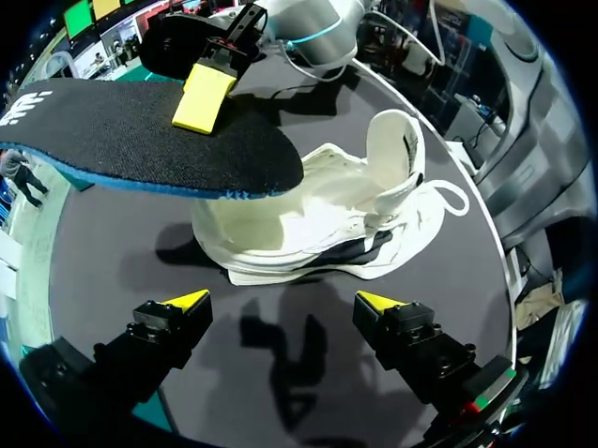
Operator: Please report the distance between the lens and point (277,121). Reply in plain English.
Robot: The distance between the lens and point (277,121) is 0.342 m.
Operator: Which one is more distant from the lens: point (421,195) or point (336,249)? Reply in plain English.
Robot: When point (421,195) and point (336,249) are compared by camera distance, the farther is point (421,195).
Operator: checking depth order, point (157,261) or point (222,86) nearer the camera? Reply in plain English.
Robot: Of point (157,261) and point (222,86), the one in front from the camera's view is point (222,86).
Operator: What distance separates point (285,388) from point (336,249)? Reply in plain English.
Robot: distance from point (285,388) to point (336,249) is roughly 0.167 m
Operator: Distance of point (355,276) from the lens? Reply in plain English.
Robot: The depth of point (355,276) is 0.224 m.
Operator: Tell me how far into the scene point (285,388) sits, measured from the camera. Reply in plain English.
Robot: Point (285,388) lies at roughly 0.163 m from the camera.
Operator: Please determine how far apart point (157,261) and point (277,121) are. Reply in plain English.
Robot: The direct distance between point (157,261) and point (277,121) works out to 0.317 m.
